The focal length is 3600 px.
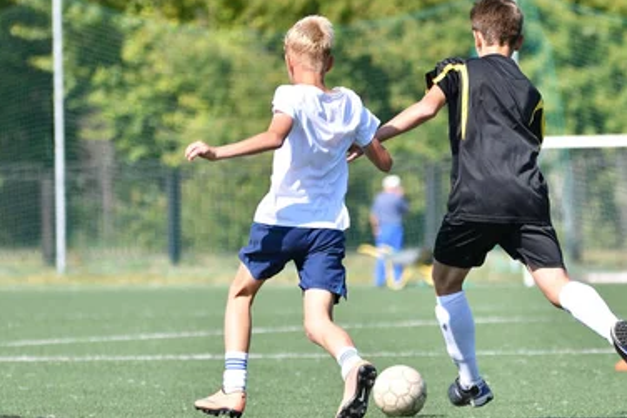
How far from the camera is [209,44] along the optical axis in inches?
2603

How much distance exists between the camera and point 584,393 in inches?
748

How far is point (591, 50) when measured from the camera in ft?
207

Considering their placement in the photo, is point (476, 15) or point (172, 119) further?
point (172, 119)

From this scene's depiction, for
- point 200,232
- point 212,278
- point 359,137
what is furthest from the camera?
point 200,232

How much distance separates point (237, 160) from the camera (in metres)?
71.2

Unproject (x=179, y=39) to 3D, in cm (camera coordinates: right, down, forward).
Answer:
(-244, -310, 6557)

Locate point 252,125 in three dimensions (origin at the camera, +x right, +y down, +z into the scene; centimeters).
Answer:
(-113, -155, 6679)

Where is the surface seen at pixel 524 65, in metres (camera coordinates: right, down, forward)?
(3.20, -2.18, 54.59)

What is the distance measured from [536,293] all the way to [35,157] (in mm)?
22792

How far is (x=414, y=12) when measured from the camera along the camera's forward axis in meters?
79.4

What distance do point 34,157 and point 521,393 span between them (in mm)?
47767

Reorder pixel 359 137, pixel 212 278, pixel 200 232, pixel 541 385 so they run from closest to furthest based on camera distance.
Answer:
1. pixel 359 137
2. pixel 541 385
3. pixel 212 278
4. pixel 200 232

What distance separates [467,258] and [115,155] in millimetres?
52724

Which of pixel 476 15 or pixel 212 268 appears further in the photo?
pixel 212 268

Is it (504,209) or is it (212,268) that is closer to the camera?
(504,209)

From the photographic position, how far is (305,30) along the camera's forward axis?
50.9 feet

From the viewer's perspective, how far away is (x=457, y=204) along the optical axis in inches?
638

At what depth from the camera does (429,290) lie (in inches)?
1927

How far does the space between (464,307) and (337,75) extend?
51.6 m

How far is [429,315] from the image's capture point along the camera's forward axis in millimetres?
35604

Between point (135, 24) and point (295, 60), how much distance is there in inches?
1879

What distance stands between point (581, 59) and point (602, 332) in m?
47.7
